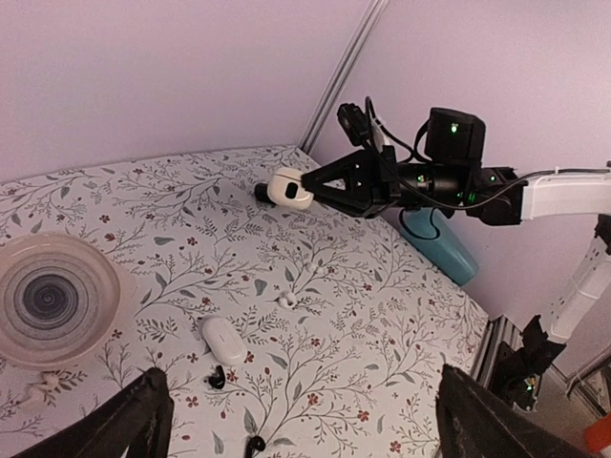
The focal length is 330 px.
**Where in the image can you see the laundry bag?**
I can't spot any laundry bag.

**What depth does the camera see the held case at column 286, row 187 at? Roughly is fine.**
Approx. 0.36 meters.

